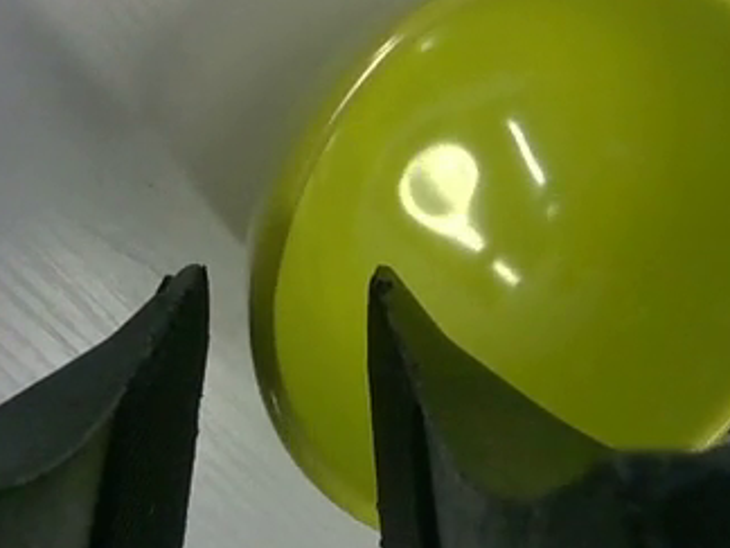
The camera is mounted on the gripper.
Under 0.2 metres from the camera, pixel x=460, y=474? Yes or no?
Yes.
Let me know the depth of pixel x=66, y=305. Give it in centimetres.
18.2 centimetres.
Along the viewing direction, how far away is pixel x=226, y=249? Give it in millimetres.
190 millimetres.
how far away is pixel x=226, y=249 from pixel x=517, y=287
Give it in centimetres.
6.3 centimetres.
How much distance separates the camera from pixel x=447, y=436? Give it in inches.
3.2 inches.
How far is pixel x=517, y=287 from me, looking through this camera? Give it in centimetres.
19.3 centimetres.
